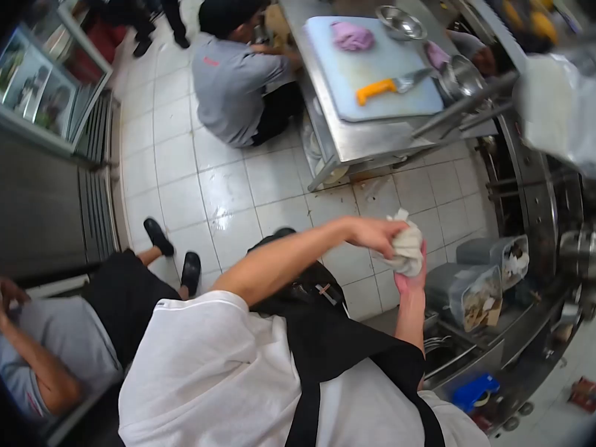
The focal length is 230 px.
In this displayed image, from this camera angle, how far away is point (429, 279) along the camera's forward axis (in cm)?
134.9

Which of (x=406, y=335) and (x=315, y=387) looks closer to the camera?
(x=315, y=387)

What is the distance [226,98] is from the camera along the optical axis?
1.324 meters

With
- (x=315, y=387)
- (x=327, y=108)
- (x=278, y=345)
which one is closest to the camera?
(x=315, y=387)

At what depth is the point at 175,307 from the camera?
0.840ft

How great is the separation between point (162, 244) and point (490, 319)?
2017mm

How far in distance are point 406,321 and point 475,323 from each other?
1.004 meters

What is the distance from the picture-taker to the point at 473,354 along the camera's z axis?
94.2 centimetres

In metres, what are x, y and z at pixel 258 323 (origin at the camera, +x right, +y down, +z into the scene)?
(-0.075, 0.185, 0.394)

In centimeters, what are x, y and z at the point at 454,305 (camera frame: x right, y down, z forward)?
(83.0, 45.3, 97.2)

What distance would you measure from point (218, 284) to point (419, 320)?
0.406 m

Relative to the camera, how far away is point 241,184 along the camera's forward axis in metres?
1.344

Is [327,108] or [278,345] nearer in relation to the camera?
[278,345]

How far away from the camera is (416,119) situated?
1.770ft

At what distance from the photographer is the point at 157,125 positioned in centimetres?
129.5

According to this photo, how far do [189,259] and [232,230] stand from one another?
1.093 ft

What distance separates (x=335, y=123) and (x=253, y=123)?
0.948m

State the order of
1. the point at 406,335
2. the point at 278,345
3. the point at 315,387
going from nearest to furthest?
the point at 315,387
the point at 278,345
the point at 406,335

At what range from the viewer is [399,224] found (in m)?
0.432

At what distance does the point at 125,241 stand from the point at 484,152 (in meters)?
2.783

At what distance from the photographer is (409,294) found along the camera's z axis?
438mm

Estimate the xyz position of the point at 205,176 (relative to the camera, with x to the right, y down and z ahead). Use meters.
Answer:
(-0.582, -0.284, 1.331)
